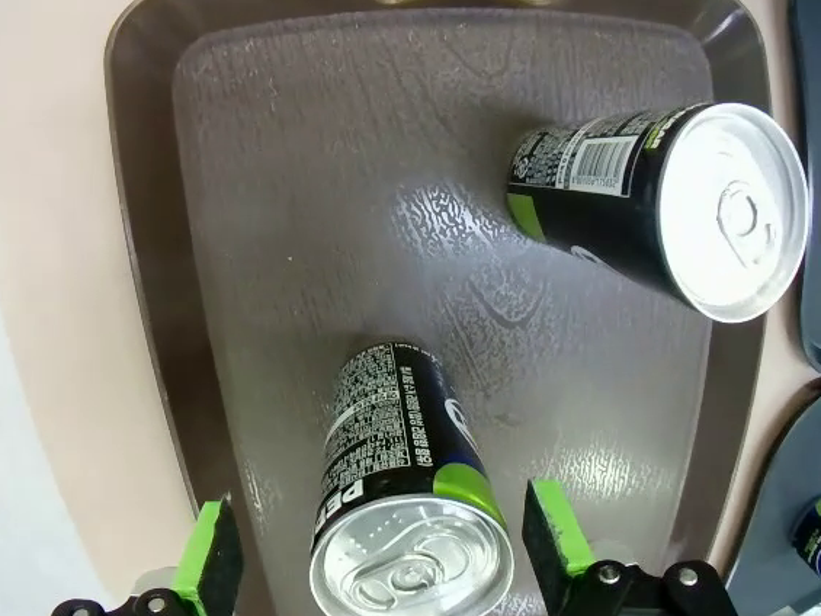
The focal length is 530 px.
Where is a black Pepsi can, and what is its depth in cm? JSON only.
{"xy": [398, 496], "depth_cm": 11.7}
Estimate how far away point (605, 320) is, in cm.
22.8
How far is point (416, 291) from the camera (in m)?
0.222
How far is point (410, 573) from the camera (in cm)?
12.4
